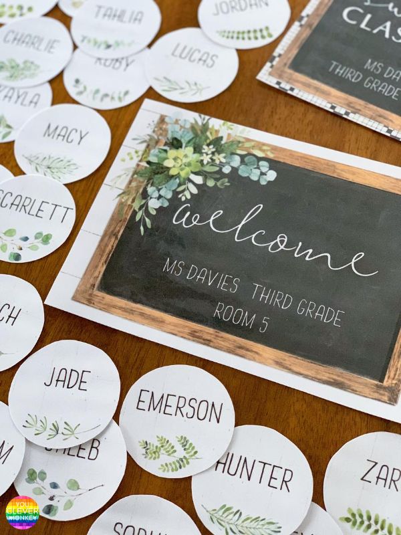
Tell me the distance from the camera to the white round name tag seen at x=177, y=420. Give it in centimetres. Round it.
64 cm.
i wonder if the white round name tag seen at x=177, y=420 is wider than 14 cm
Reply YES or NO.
NO.
